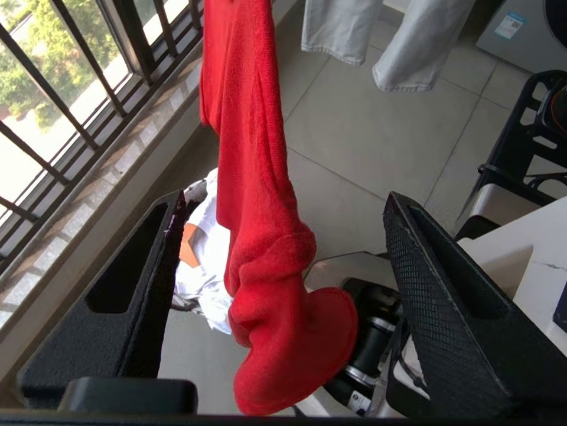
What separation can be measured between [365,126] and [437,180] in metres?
0.315

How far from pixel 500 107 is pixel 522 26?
0.271 m

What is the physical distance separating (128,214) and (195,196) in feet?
1.086

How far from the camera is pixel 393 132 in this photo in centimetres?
143.8

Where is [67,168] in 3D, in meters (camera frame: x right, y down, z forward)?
(-0.591, -0.122, 1.026)

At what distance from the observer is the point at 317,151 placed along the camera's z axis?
140.1 cm

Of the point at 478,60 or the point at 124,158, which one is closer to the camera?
the point at 124,158

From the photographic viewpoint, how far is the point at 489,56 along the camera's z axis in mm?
1559

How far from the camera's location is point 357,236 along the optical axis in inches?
51.39

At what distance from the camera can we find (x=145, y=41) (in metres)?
1.020

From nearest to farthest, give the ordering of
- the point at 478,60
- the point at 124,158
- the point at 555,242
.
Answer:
1. the point at 555,242
2. the point at 124,158
3. the point at 478,60

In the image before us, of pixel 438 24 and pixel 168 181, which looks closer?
pixel 438 24

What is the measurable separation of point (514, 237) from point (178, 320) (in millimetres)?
1015

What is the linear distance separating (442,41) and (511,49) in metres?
0.854

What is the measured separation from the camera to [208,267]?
0.863 metres

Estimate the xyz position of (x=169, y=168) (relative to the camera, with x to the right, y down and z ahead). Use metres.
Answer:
(-0.379, -0.147, 1.285)

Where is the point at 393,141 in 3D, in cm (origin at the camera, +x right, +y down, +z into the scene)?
(39.9, -25.6, 142.7)

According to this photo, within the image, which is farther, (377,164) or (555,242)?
(377,164)

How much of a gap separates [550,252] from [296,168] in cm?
111.9

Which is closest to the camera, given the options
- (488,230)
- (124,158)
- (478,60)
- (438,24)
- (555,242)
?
(555,242)

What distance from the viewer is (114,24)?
0.919 metres

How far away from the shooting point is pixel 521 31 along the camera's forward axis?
1.415 meters

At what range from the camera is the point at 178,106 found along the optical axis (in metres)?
1.178
